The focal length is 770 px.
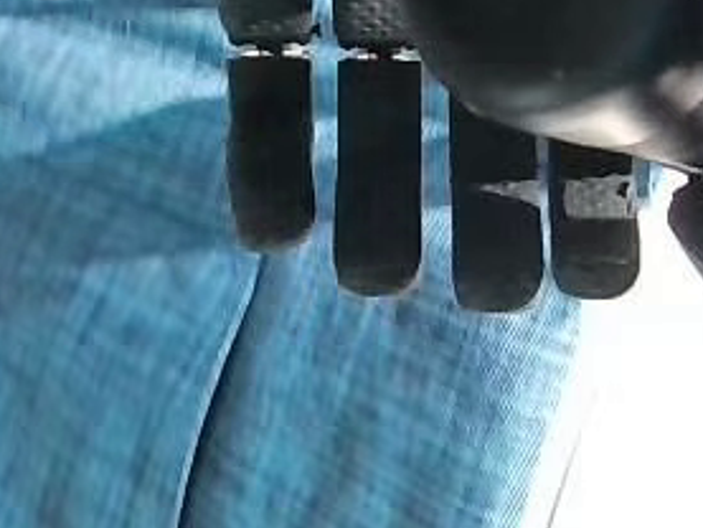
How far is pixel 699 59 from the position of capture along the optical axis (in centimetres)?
6.2

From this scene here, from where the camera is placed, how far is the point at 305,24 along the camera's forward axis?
0.129m

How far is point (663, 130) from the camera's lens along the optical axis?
69 millimetres

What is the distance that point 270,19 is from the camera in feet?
0.427

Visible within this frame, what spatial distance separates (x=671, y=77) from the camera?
0.062m

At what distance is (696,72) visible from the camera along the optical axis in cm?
6.3

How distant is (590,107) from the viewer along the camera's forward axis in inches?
2.57

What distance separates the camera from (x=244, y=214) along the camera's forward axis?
15.3 centimetres

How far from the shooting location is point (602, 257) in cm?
13.6
